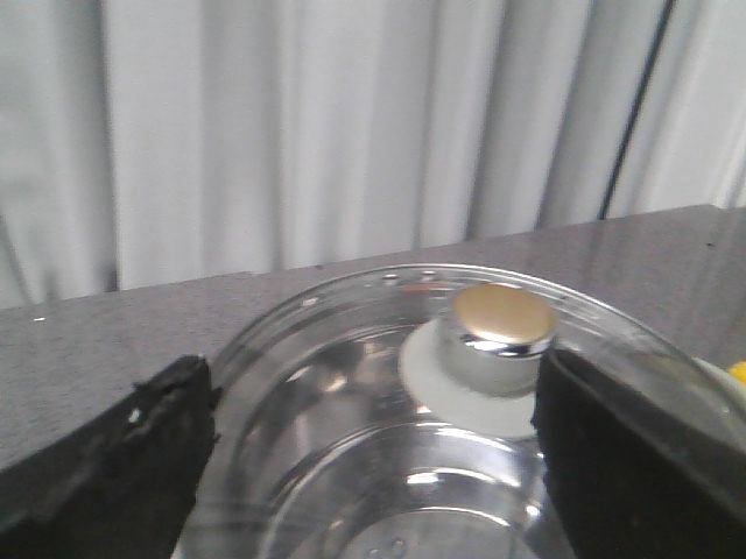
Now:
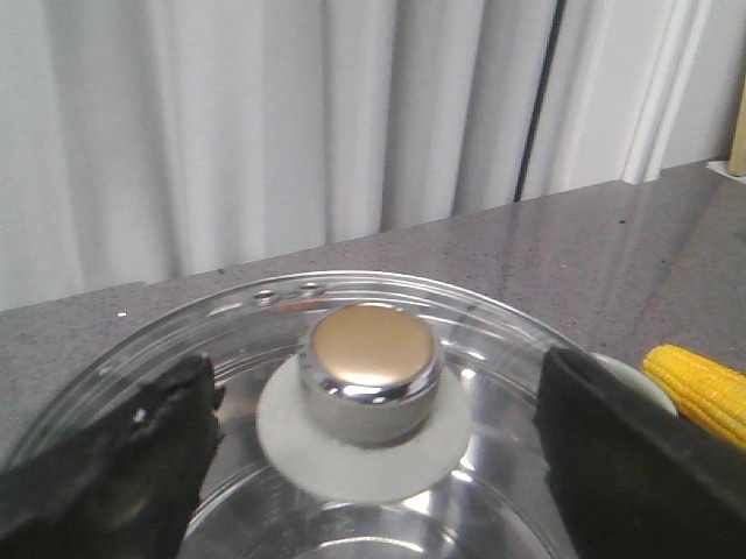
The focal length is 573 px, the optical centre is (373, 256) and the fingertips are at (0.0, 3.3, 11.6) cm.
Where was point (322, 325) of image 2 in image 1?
[461, 295]
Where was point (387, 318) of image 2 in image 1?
[515, 295]
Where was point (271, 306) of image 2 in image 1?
[396, 287]
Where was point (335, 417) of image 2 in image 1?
[470, 367]
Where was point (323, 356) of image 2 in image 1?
[464, 318]
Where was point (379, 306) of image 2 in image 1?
[507, 286]
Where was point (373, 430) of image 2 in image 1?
[500, 379]
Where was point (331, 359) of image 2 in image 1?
[471, 320]
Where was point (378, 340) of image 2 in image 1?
[507, 310]
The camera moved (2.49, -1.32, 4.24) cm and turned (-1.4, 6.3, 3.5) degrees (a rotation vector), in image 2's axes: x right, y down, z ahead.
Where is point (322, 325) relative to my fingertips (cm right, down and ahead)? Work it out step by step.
Match in image 1: (461, 295)
Lens distortion: small
With the camera's turn undone = (461, 295) rotated by (1.4, -6.3, -3.5) degrees = (399, 277)
Shift in x = 399 - 322 = 77 px
Pixels from centre = 399 - 373 = 26 px
Depth = (focal length * move right - pixels from centre * move ahead) / shift = (573 * 2.49 - 26 * 4.24) / 77 = (1426.77 - 110.24) / 77 = 1316.53 / 77 = 17.1 cm
Right of the camera = (x - centre x) * depth / focal length = (322 - 373) * 17.1 / 573 = -1.5 cm
Down from the camera = (y - centre y) * depth / focal length = (325 - 256) * 17.1 / 573 = 2.1 cm
Offset = (right, down, depth) - fingertips = (-1.5, 2.1, 17.1) - (0.0, 3.3, 11.6) = (-1.5, -1.2, 5.5) cm
Would closing now pinch that exact spot? no
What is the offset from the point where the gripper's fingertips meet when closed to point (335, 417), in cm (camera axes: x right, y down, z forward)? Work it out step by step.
Match in image 1: (470, 367)
Lens distortion: small
With the camera's turn undone = (470, 367) rotated by (1.4, -6.3, -3.5) degrees = (412, 347)
Shift in x = 412 - 335 = 77 px
Pixels from centre = 412 - 373 = 39 px
Depth = (focal length * move right - pixels from centre * move ahead) / shift = (573 * 2.49 - 39 * 4.24) / 77 = (1426.77 - 165.36) / 77 = 1261.41 / 77 = 16.4 cm
Right of the camera = (x - centre x) * depth / focal length = (335 - 373) * 16.4 / 573 = -1.1 cm
Down from the camera = (y - centre y) * depth / focal length = (417 - 256) * 16.4 / 573 = 4.6 cm
Offset = (right, down, depth) - fingertips = (-1.1, 4.6, 16.4) - (0.0, 3.3, 11.6) = (-1.1, 1.3, 4.8) cm
Would closing now pinch that exact spot? no
